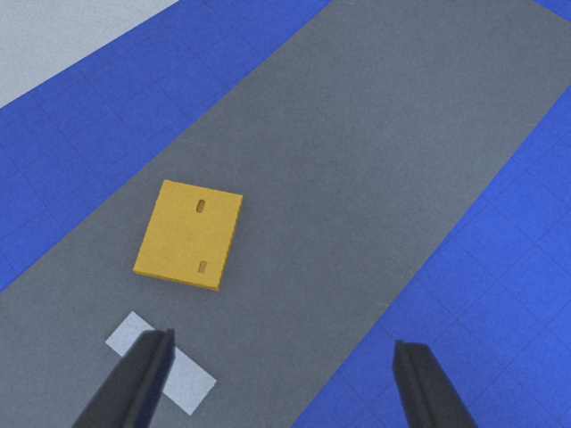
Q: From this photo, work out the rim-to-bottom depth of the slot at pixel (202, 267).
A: 3 mm
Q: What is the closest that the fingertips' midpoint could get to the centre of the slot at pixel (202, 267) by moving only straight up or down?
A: 100 mm
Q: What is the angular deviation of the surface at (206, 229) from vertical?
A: 90°
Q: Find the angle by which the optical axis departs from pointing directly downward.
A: 23°
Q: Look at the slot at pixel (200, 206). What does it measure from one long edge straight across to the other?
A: 5 mm
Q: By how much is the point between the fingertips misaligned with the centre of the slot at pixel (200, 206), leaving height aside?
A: 142 mm
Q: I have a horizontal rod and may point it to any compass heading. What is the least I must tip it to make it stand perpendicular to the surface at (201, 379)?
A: 90°
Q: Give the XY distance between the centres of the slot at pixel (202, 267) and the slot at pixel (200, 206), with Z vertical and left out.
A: 46 mm
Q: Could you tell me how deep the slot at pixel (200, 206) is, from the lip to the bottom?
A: 5 mm
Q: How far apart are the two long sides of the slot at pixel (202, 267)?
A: 5 mm
